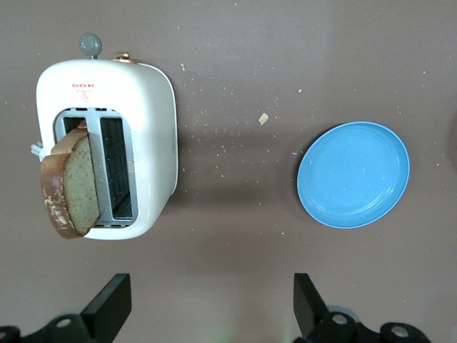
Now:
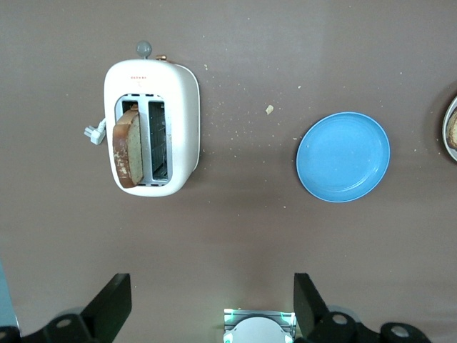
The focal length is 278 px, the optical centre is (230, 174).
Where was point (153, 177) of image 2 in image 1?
[114, 215]
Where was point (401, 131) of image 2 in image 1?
[422, 142]
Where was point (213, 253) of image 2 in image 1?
[199, 287]
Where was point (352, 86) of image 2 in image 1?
[364, 88]
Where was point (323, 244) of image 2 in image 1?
[328, 274]
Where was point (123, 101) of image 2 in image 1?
[66, 118]
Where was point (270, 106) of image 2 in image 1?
[265, 115]
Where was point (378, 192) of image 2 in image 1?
[392, 214]
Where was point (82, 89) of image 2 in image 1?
[26, 96]
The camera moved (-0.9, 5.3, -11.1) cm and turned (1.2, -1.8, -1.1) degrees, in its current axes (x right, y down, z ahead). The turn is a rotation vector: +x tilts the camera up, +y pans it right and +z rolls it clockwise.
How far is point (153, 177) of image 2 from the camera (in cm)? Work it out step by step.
Same point in image 1: (114, 215)
Lens distortion: small
With the camera's turn undone = (114, 215) rotated by (-1.2, 1.8, 1.1) degrees = (123, 218)
Disparity in y = 218 - 177 = 41 px
Pixels from centre = 218 - 174 = 44 px
Depth = (focal length * move down - pixels from centre * move ahead) / disparity = (278 * 5.3 - 44 * (-11.1)) / 41 = (1473.4 - (-488.4)) / 41 = 1961.8 / 41 = 47.8 cm
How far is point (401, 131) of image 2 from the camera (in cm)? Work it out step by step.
Same point in image 1: (422, 142)
Lens distortion: small
With the camera's turn undone = (422, 142) rotated by (-1.2, 1.8, 1.1) degrees = (435, 151)
Disparity in x = 435 - 401 = 34 px
Pixels from centre = 435 - 230 = 205 px
Depth = (focal length * move right - pixels from centre * move ahead) / disparity = (278 * (-0.9) - 205 * (-11.1)) / 34 = (-250.2 - (-2275.5)) / 34 = 2025.3 / 34 = 59.6 cm
